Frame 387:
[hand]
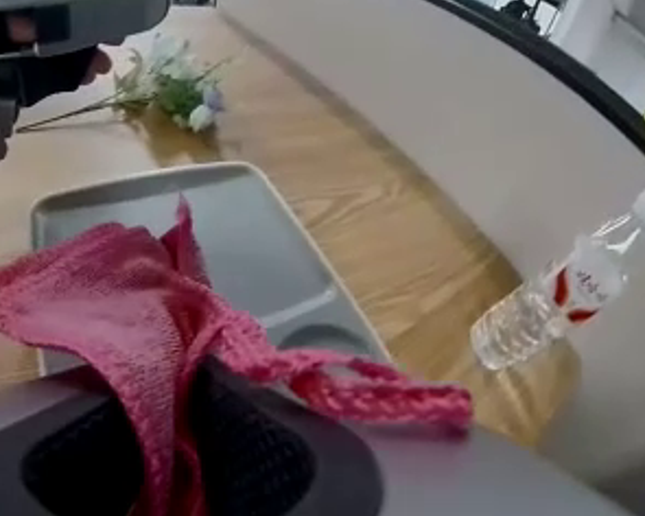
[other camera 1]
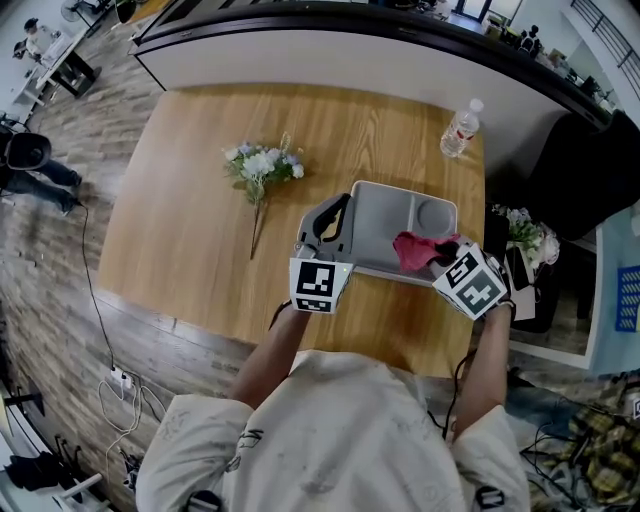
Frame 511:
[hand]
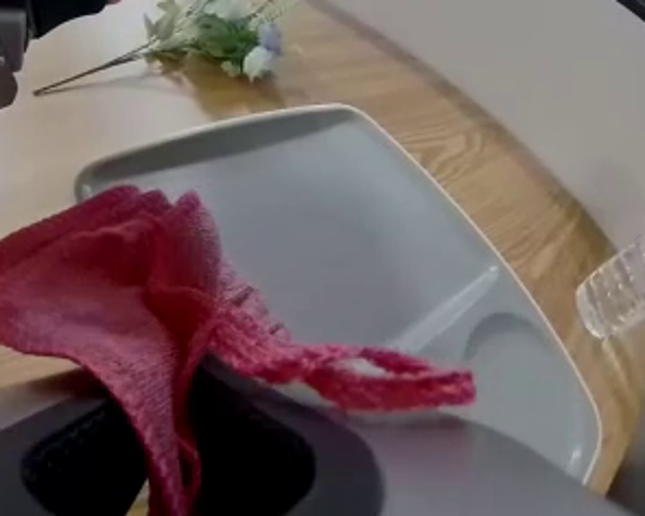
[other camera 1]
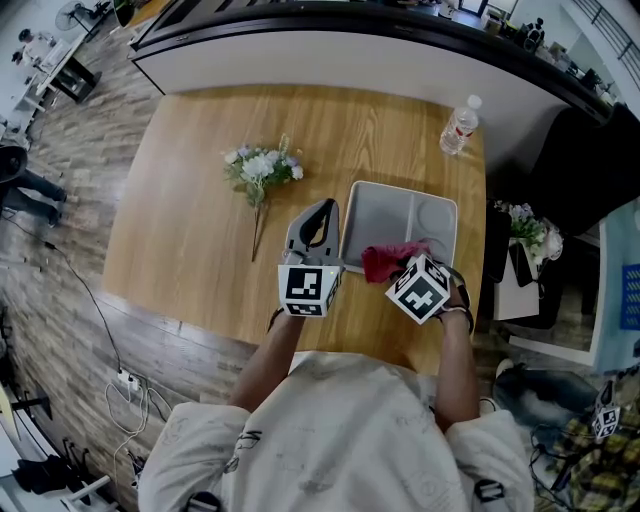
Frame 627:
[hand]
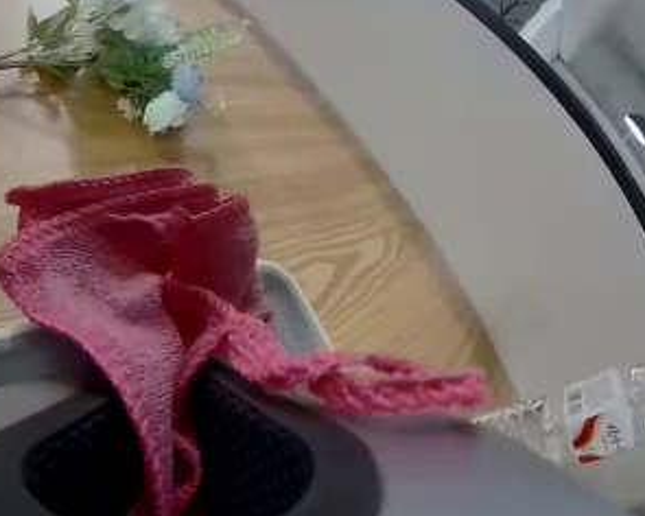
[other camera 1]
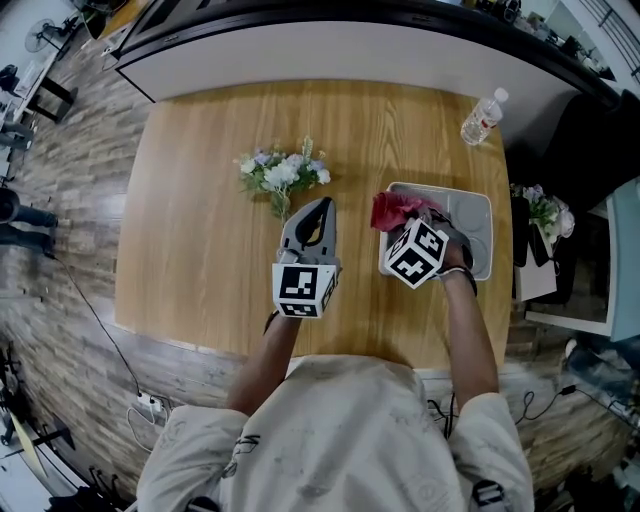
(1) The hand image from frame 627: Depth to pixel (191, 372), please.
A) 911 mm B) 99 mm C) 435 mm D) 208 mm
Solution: B
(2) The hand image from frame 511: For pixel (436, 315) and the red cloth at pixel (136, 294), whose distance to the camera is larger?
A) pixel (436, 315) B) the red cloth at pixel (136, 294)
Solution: A
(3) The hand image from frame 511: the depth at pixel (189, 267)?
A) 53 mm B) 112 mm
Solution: B
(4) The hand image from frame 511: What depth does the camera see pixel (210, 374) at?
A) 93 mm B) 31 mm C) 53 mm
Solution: A
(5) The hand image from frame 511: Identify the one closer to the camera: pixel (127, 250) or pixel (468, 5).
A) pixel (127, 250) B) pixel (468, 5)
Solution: A
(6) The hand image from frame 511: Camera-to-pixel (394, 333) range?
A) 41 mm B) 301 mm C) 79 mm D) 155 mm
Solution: D
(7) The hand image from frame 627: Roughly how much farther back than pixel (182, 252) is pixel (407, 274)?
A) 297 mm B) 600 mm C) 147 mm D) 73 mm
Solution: A
